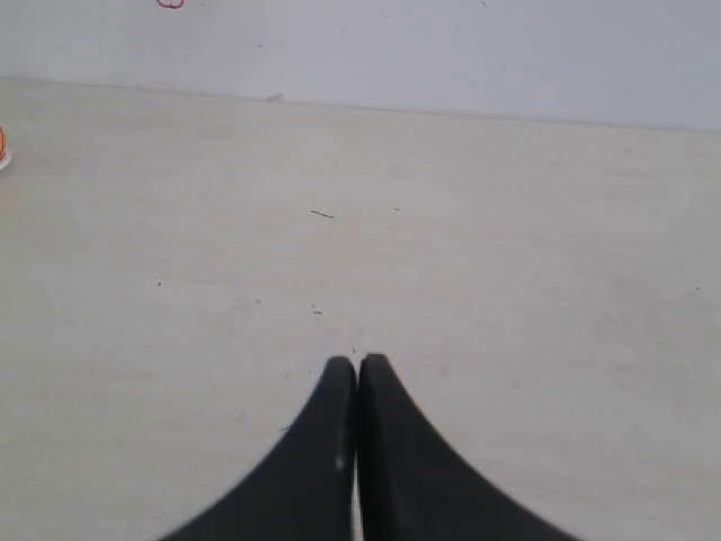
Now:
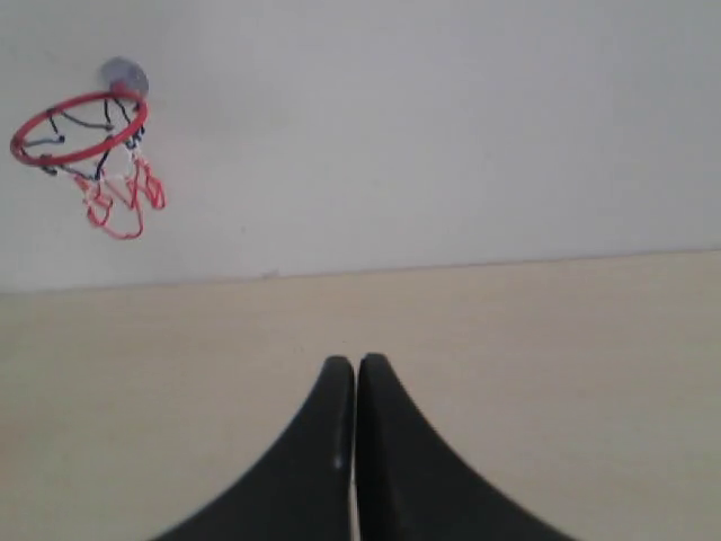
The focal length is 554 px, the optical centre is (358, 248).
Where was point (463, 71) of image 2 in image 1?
out of view
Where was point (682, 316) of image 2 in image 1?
[611, 164]
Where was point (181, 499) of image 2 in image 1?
[186, 203]
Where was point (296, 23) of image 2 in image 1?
out of view
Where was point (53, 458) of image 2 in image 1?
[78, 169]
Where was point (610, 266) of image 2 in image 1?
[564, 131]
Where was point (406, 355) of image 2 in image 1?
[383, 156]
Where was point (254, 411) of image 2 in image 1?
[251, 168]
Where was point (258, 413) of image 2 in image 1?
[255, 169]
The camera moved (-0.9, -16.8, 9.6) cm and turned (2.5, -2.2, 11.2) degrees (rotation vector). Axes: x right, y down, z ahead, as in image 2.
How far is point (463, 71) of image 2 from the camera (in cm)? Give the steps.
Match in image 1: out of view, so can't triangulate
Depth by eye ≈ 44.5 cm
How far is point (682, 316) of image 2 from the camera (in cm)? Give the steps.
Match in image 1: (611, 164)
Lens distortion: small
Without the rotation = (611, 164) rotated by (-2.5, 2.2, -11.2) degrees = (616, 137)
Parallax in y = 137 - 316 = -179 px
Pixels from centre = 137 - 248 = -111 px
Depth = (focal length × move down - pixels from centre × move ahead) / parallax = (554 × (-16.8) - (-111) × 9.6) / (-179) = (-9307.2 - (-1065.6)) / (-179) = -8241.6 / (-179) = 46.0 cm
